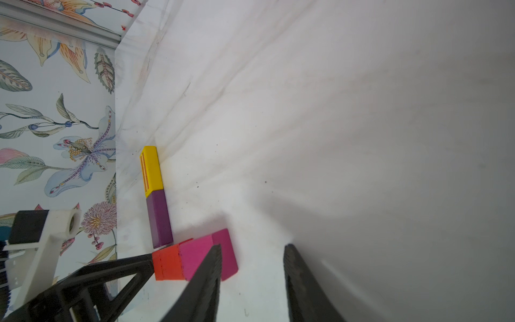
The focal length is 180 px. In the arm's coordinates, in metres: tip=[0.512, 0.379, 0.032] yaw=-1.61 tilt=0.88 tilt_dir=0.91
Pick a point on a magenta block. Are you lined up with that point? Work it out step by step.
Magenta block: at (195, 256)
Where the gripper would land, going straight down: (268, 248)
Gap right in the picture ≈ -0.059 m
Gap up in the picture ≈ -0.021 m
Picture right, in the arm's axes = (cos(yaw), sin(yaw)) = (cos(-1.61), sin(-1.61)) = (-0.039, -0.999)
Picture up, in the arm's axes = (-sin(yaw), cos(yaw)) = (0.999, -0.039)
Move = gap right × picture right + gap up × picture up = -0.059 × (-0.039, -0.999) + (-0.021) × (0.999, -0.039) = (-0.019, 0.060) m
Target = tip + move = (0.512, 0.379) + (-0.019, 0.060) = (0.493, 0.439) m
Length of the move = √((-0.019)² + 0.060²) = 0.063 m
Lined up (within 0.02 m)? 0.063 ≥ 0.02, so no
